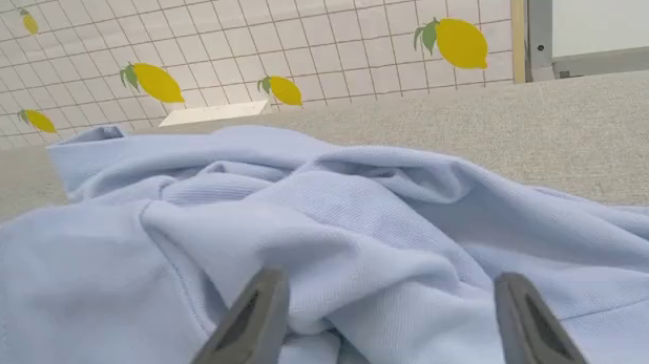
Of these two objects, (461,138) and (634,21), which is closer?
(461,138)

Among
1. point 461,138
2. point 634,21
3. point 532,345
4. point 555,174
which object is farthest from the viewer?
point 634,21

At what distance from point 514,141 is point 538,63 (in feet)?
2.54

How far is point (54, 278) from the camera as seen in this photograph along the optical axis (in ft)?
0.56

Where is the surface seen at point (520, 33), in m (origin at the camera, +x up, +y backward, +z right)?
(0.241, -0.836, 0.318)

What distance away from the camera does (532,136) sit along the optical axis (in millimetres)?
329

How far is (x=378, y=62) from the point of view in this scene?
0.93 meters

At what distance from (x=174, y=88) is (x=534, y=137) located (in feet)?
2.89

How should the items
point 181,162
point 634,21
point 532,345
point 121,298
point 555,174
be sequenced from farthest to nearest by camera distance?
point 634,21
point 555,174
point 181,162
point 121,298
point 532,345

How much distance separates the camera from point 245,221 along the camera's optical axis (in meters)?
0.16

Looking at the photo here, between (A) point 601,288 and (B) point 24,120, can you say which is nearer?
(A) point 601,288

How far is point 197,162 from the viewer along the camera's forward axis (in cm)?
24.5

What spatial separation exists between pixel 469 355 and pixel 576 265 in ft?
0.24

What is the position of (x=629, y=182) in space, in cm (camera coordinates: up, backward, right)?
(0.1, -26.8, 16.6)

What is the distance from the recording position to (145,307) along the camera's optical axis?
166 mm

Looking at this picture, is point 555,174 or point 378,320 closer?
point 378,320

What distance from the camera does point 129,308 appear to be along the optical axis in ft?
0.55

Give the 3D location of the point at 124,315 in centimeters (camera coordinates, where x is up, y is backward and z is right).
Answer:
(-4.3, -16.8, -6.4)

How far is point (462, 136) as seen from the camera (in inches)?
13.69

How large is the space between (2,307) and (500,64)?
84.3 centimetres

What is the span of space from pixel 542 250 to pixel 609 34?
0.93 meters

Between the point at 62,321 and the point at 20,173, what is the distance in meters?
0.36

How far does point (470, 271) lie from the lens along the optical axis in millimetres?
200
